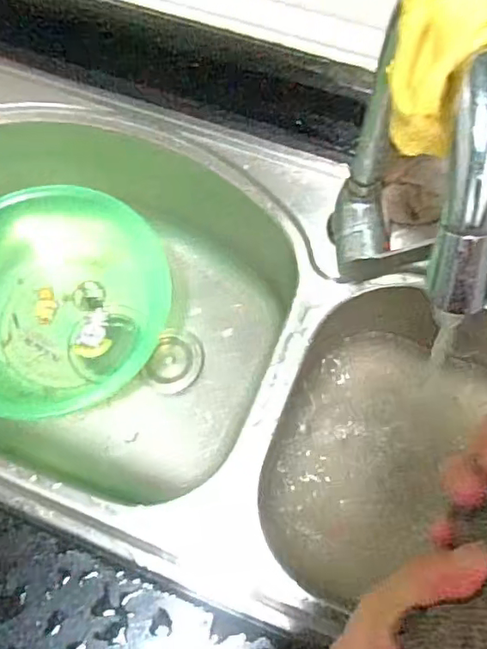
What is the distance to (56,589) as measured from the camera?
1.447 ft

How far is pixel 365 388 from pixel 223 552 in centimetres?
25.5

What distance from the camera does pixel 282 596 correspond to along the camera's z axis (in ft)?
1.543

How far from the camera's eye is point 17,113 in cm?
65.7

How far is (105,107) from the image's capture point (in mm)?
660

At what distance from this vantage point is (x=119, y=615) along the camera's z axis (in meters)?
0.434

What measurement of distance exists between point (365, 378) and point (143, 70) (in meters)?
0.424

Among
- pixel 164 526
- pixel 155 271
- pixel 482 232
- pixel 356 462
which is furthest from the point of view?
pixel 155 271

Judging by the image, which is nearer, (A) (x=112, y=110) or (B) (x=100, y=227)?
(A) (x=112, y=110)

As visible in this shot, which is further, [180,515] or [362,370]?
[362,370]

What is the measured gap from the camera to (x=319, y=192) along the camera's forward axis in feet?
1.997

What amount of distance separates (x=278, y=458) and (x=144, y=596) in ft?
0.726

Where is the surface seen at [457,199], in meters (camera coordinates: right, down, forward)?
(0.095, -0.055, 0.256)

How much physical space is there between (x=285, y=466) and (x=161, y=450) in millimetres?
171

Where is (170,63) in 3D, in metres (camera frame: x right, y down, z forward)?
(-0.079, -0.283, 0.630)

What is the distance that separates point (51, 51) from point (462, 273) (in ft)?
1.866

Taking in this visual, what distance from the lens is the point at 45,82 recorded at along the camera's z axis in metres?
0.660

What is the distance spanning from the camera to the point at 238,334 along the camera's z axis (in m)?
0.741

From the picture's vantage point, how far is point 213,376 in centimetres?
71.7

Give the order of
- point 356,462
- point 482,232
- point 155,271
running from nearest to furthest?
point 482,232 → point 356,462 → point 155,271

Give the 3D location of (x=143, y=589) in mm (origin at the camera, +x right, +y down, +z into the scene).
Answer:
(-79, 210, 441)

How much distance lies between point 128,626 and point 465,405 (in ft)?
1.367

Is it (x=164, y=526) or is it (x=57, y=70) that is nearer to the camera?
(x=164, y=526)
